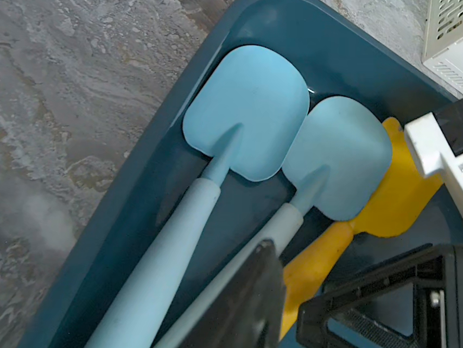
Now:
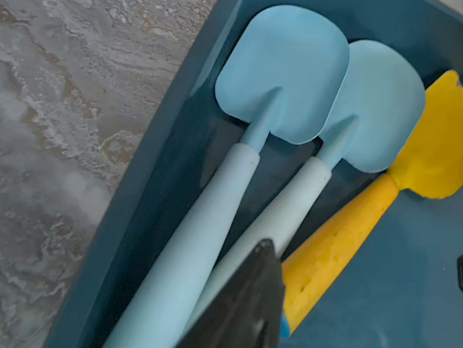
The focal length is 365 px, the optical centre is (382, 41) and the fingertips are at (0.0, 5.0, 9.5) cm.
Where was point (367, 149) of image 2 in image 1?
[336, 198]
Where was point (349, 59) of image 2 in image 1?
[309, 102]
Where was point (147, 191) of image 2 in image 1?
[121, 218]
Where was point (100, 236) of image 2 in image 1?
[75, 256]
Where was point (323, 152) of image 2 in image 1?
[296, 199]
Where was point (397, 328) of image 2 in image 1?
out of view
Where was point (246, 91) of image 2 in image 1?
[211, 125]
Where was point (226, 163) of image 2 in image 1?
[188, 196]
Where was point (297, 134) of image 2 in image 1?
[255, 170]
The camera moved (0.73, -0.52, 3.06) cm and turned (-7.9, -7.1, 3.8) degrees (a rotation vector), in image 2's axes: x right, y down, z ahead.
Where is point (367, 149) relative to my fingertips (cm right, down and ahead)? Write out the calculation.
Same point in image 1: (336, 198)
Lens distortion: small, but non-square pixels can throw off triangulation
Depth ≈ 24.8 cm
Right of the camera ≈ -1.0 cm
Down from the camera ≈ 6.9 cm
Offset = (right, down, depth) - fingertips = (-1.0, 6.9, 24.8) - (0.0, 5.0, 9.5) = (-1.0, 1.9, 15.3) cm
Would closing now pinch that exact spot? no
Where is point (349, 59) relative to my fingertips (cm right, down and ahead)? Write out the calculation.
Same point in image 1: (309, 102)
Lens distortion: small
Corrected for the turn = (309, 102) rotated by (7.9, 7.1, -3.8) degrees = (358, 54)
Parallax in x = 358 - 349 = 9 px, too small to triangulate
Depth ≈ 25.6 cm
Right of the camera = (x - centre x) * depth / focal length = (349 - 382) * 25.6 / 365 = -2.3 cm
Down from the camera = (y - centre y) * depth / focal length = (59 - 41) * 25.6 / 365 = 1.3 cm
Offset = (right, down, depth) - fingertips = (-2.3, 1.3, 25.6) - (0.0, 5.0, 9.5) = (-2.3, -3.7, 16.1) cm
Would closing now pinch that exact spot? no
